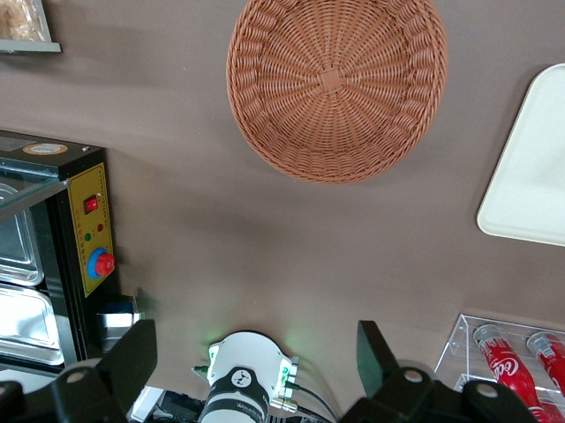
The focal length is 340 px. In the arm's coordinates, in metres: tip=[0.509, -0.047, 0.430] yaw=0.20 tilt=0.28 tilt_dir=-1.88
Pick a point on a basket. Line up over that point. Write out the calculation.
Basket: at (335, 83)
Where the gripper would land: (312, 143)
Gap right in the image ≈ 0.033 m
Gap up in the image ≈ 0.090 m
Image right, in the arm's axes = (cos(yaw), sin(yaw)) = (cos(0.20), sin(0.20)) = (0.980, 0.199)
Image up, in the arm's axes = (-sin(yaw), cos(yaw)) = (-0.199, 0.980)
Move = gap right * image right + gap up * image up = 0.033 * (0.980, 0.199) + 0.090 * (-0.199, 0.980) = (0.014, 0.095) m
New position = tip + move = (0.509, -0.047) + (0.014, 0.095) = (0.523, 0.048) m
Length of the move = sqrt(0.014^2 + 0.095^2) = 0.096 m
Lined up already (within 0.02 m)? 0.096 >= 0.02, so no
